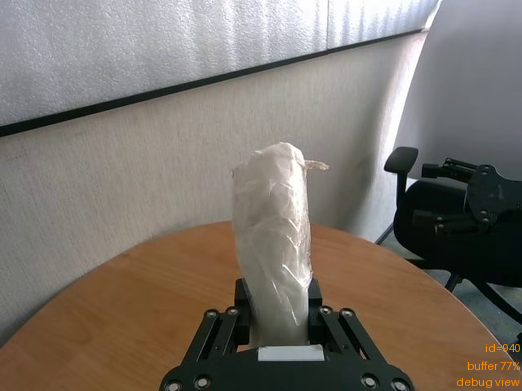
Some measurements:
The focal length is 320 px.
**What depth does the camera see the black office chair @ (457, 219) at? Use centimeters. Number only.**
34.3

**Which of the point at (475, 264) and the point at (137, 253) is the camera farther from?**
point at (475, 264)

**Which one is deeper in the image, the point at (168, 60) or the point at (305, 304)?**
point at (168, 60)

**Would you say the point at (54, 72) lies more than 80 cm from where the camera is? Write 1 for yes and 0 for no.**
0

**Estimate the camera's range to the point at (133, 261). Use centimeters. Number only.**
52.2

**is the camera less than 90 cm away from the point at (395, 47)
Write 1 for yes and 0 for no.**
0

